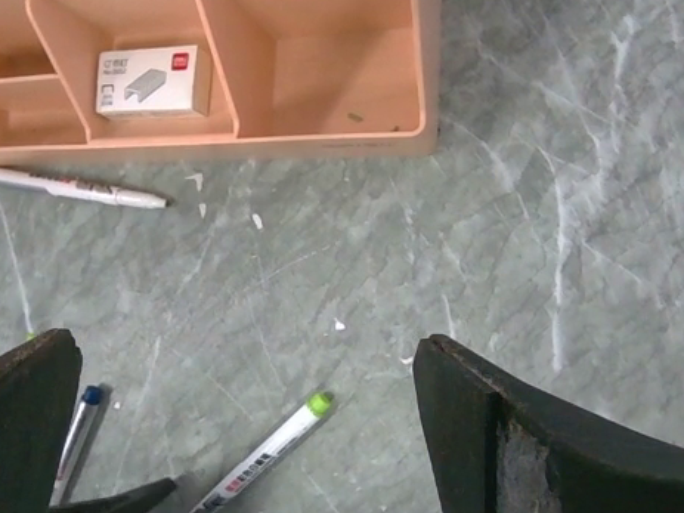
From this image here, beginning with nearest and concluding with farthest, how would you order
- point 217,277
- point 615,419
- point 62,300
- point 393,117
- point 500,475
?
point 500,475, point 615,419, point 393,117, point 217,277, point 62,300

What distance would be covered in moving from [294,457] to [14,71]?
0.266 m

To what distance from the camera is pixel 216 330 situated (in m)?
0.329

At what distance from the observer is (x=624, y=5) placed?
0.289m

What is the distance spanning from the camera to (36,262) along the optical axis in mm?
359

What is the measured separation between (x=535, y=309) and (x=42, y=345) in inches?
8.69

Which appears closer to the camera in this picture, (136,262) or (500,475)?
(500,475)

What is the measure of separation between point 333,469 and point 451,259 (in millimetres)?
116

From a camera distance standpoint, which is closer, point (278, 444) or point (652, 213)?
point (652, 213)

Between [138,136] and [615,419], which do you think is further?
[138,136]

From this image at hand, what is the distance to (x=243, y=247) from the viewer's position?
327mm

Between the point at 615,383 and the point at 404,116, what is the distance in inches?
5.89

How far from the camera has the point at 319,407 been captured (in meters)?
0.304

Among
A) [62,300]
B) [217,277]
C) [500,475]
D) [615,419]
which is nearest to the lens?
[500,475]

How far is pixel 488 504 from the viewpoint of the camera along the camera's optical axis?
0.099m

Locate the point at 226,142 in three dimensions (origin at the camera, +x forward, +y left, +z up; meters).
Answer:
(0.285, 0.052, 0.051)

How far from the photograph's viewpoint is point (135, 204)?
33.7 centimetres

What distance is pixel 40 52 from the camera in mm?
341

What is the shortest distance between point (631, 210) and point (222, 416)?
0.214 m

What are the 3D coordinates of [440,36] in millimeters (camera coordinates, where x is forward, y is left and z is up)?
(307, -45, 102)

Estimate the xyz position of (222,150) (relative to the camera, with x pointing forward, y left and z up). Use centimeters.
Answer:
(30.2, 5.8, 5.1)

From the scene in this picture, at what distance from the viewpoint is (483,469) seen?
0.331 ft

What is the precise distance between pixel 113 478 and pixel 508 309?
228 mm
